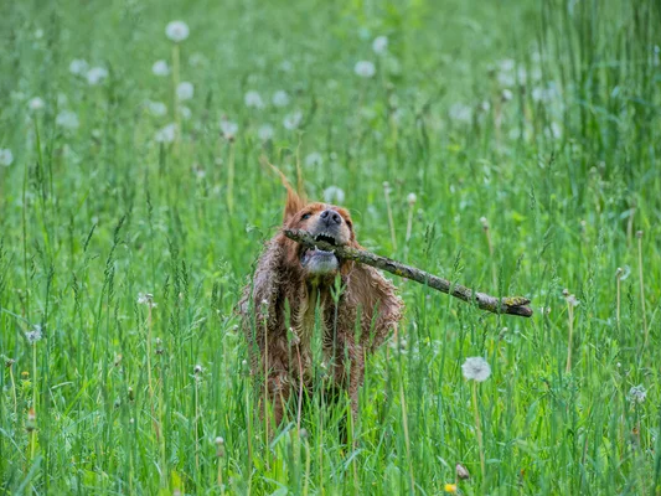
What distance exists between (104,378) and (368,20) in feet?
35.1

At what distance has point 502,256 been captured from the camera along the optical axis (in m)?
9.53

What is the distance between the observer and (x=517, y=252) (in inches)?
404

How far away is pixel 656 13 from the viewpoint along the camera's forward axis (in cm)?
1180

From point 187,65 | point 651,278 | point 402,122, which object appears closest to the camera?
point 651,278

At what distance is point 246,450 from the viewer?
6.64m

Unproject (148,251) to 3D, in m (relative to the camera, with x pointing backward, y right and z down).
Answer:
(-10.56, -0.91, 0.02)

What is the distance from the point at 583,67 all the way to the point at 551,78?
0.21m

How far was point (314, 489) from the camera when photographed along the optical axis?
255 inches

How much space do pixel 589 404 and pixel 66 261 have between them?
3.56 m

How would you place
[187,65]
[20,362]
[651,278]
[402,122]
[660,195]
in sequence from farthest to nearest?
1. [187,65]
2. [402,122]
3. [660,195]
4. [651,278]
5. [20,362]

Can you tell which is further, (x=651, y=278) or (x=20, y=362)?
(x=651, y=278)

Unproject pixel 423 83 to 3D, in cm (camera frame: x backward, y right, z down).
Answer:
(-1767, 77, -136)

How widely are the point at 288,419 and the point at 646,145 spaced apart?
4588mm

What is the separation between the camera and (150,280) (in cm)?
985

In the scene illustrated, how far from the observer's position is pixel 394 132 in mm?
13656

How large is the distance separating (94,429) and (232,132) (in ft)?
21.4

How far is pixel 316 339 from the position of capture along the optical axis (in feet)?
18.8

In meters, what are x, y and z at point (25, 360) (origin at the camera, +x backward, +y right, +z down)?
(-7.52, -1.08, 0.40)

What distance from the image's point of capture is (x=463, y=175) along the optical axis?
12.1m

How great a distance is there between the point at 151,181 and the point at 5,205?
1.49 meters

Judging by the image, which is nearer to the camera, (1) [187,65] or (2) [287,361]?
(2) [287,361]

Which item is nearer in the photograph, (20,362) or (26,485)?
(26,485)
